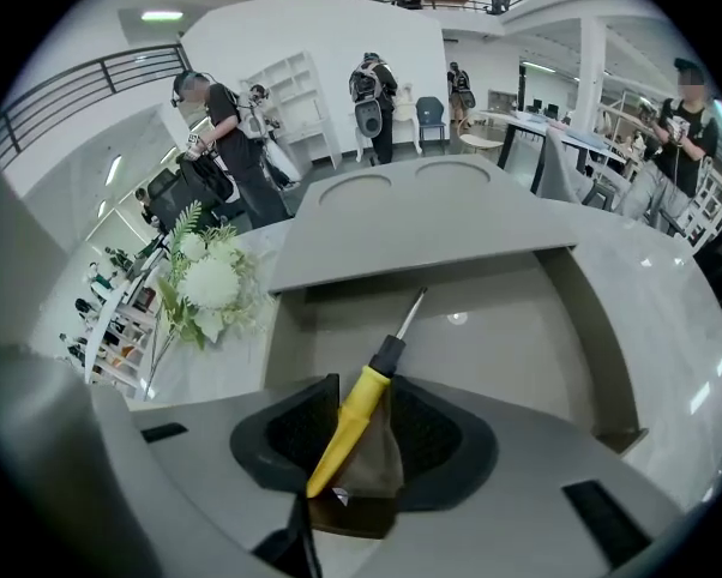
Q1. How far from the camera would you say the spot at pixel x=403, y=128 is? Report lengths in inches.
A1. 91.2 in

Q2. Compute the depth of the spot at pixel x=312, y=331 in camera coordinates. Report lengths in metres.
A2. 0.154 m

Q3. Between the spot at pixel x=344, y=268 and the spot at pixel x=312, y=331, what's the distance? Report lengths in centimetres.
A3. 6.8 cm

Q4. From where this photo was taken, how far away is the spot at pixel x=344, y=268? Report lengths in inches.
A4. 4.9 in

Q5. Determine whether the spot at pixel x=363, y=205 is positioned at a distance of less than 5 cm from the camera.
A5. no

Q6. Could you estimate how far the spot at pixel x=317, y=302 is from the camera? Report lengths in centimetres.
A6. 16.7 cm

